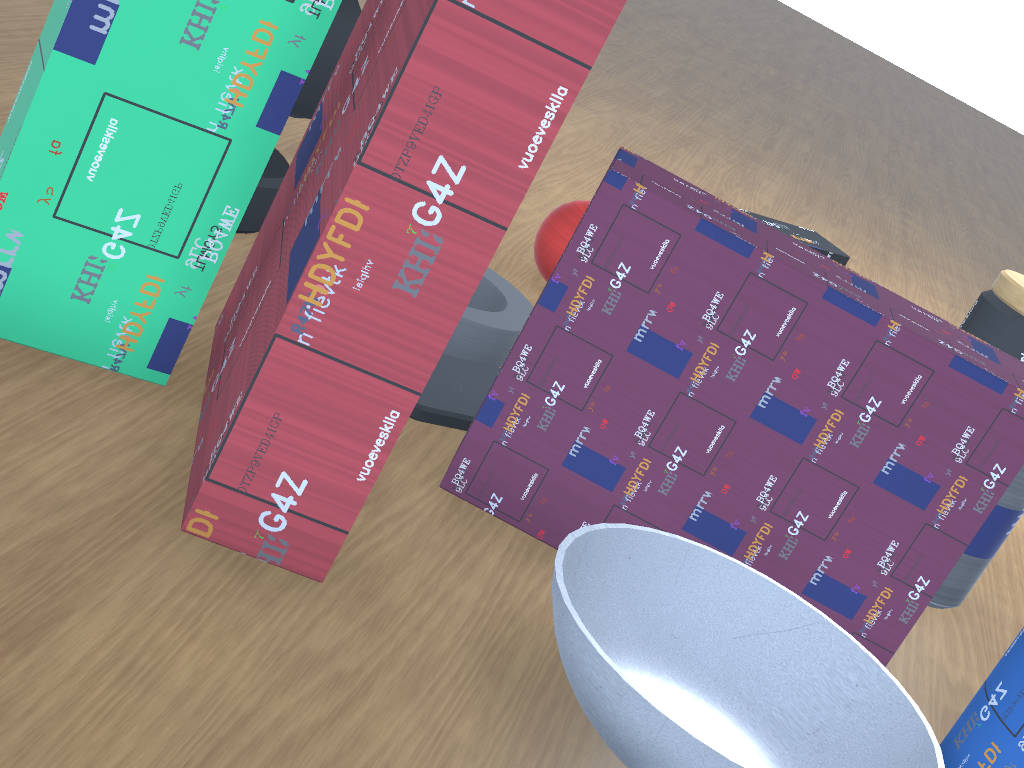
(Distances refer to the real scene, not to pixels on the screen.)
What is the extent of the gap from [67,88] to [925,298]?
1.266 metres

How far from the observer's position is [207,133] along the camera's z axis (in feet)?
2.064

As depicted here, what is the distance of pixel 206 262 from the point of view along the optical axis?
65.5 cm

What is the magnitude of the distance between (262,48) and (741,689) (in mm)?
318

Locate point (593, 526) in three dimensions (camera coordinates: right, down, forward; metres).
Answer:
(0.032, 0.056, 0.635)

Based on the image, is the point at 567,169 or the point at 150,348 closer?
the point at 150,348

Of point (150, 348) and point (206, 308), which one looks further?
point (206, 308)

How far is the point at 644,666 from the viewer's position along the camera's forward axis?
0.649 meters

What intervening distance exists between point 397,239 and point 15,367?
0.182m

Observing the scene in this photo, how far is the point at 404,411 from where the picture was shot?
572 mm

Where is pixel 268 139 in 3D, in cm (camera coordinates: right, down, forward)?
(-9.6, -9.6, 63.8)

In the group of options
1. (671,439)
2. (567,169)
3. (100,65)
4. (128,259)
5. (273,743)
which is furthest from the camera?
(567,169)

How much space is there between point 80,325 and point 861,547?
13.48 inches

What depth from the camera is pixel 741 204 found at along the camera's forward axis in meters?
1.686

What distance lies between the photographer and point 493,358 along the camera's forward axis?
2.906 feet

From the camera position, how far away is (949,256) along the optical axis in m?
2.063

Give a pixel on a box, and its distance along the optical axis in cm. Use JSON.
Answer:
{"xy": [746, 407], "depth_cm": 68.9}

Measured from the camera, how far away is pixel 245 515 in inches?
22.92
